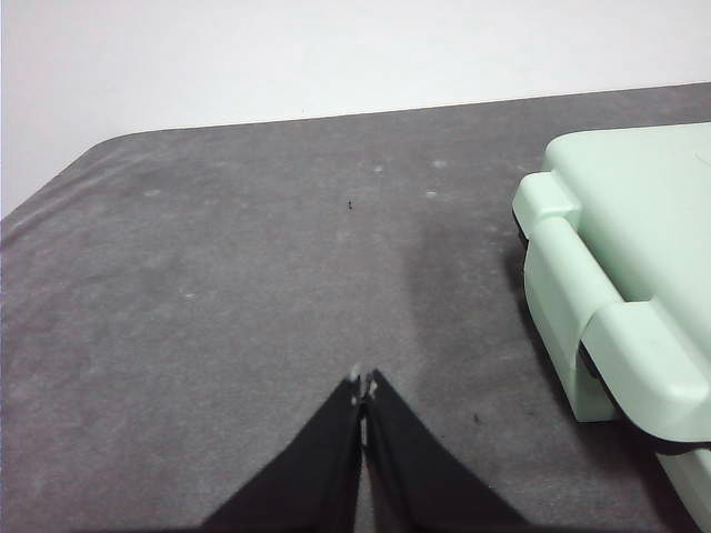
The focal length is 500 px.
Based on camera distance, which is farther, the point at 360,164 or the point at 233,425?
the point at 360,164

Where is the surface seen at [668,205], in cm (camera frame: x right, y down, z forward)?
(14.3, -2.9, 23.9)

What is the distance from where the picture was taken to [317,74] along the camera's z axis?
0.669m

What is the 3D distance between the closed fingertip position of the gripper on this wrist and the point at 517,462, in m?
0.146

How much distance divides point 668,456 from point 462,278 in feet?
0.607

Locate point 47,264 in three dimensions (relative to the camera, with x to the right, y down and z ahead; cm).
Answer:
(-26.6, -0.2, 42.6)

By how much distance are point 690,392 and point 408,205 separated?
31.5cm

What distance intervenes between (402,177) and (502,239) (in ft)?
0.492

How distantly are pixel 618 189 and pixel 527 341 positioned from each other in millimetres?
99

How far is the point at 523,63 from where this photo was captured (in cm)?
66.6

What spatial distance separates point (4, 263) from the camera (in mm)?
435

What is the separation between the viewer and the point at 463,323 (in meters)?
0.318

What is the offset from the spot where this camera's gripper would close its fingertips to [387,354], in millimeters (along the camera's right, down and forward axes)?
(13, 23, 178)

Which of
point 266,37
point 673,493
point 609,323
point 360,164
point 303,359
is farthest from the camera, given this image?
point 266,37

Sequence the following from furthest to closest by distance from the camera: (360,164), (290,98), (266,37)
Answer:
(290,98), (266,37), (360,164)

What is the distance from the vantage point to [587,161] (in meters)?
0.289

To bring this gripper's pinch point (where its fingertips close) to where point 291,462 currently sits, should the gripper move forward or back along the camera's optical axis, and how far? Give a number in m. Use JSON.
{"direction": "back", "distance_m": 0.042}

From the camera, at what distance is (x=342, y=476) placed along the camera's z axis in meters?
0.087

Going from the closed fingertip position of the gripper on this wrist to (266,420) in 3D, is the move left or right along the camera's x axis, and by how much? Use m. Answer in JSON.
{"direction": "left", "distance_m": 0.053}

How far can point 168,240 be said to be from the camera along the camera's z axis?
442 mm

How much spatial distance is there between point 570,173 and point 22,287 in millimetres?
409

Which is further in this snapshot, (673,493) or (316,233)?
(316,233)

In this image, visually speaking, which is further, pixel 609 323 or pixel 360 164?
pixel 360 164

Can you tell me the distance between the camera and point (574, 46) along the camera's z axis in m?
0.655

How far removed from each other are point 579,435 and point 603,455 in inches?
0.53

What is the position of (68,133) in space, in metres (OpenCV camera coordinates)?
(-0.412, -0.186, 0.707)

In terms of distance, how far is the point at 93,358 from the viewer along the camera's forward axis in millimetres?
322
